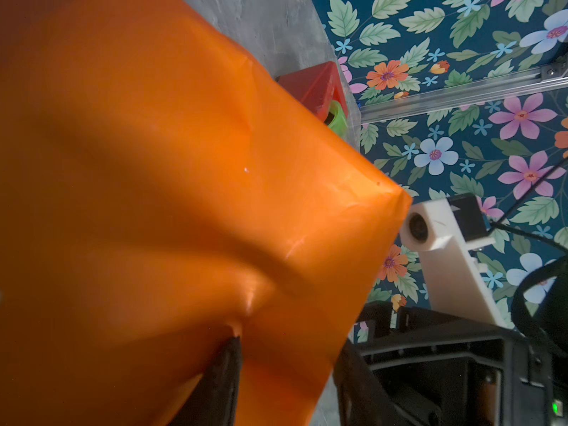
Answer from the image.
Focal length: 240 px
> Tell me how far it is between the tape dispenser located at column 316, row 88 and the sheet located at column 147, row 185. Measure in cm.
I get 20 centimetres.
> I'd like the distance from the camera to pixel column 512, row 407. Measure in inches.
Estimated at 4 inches.
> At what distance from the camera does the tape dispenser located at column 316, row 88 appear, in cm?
Estimated at 22 centimetres.
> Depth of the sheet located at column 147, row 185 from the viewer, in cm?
Roughly 6 centimetres.
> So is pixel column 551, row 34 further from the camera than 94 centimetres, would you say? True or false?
false
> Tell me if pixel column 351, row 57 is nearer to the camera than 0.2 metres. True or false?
false
